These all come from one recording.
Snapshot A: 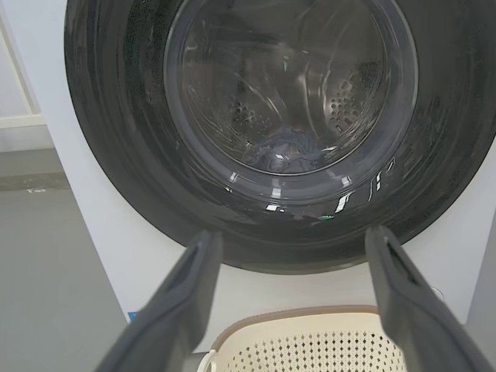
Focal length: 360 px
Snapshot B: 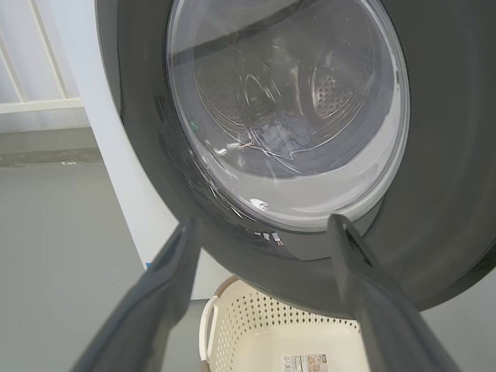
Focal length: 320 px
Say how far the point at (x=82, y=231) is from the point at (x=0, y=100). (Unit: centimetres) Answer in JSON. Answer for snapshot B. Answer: {"estimate_cm": 68.2}
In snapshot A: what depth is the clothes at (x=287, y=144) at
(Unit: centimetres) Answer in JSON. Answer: {"estimate_cm": 46.8}
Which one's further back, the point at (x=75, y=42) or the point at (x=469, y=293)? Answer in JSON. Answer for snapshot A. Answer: {"estimate": "point at (x=469, y=293)"}
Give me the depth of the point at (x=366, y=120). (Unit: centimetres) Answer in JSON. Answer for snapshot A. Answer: {"estimate_cm": 43.3}
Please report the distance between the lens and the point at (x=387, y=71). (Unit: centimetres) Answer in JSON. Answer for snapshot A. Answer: {"estimate_cm": 39.3}
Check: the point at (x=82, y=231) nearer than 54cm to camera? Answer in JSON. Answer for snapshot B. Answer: {"estimate": false}
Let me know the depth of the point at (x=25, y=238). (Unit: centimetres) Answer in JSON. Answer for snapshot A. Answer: {"estimate_cm": 104.9}
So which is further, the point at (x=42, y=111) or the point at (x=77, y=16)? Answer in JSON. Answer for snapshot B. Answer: {"estimate": "point at (x=42, y=111)"}
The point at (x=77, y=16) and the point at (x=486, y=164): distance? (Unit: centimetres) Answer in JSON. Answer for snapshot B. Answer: {"estimate_cm": 45.1}
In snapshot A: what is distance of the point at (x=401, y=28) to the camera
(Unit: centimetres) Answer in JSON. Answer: {"estimate_cm": 35.5}
